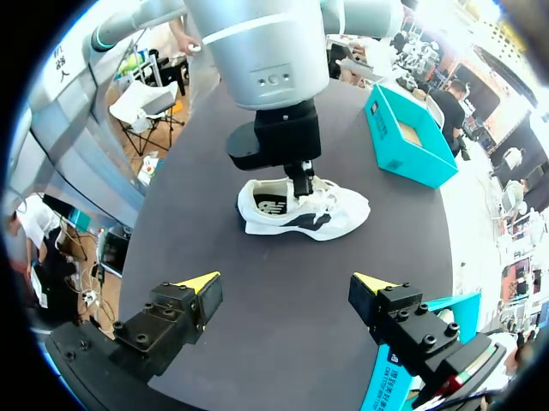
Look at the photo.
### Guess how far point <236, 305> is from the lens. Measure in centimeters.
31.5

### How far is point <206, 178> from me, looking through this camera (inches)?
16.4

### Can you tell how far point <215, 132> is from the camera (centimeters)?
48.3

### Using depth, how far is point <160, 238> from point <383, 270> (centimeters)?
53.5

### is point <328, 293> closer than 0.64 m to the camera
Yes.

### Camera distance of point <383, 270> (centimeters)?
38.1

